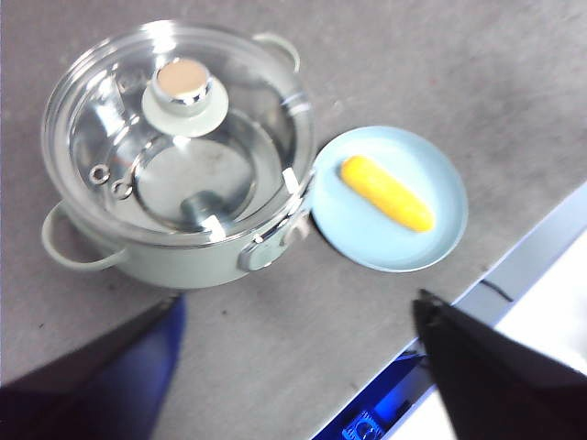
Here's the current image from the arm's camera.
**Question:** I need to line up with the yellow corn at x=361, y=173. How far sideways (centimetres)? Digits only. Positive means right.
**Answer:** 7.5

**Question:** From the tips of the fingers, how far is it to the lid at x=194, y=179 (centimetres)? Digits only.
**Answer:** 36.1

**Question:** how far till the fingertips are even with the yellow corn at x=361, y=173
In centimetres, please. Digits only.
**Answer:** 38.2

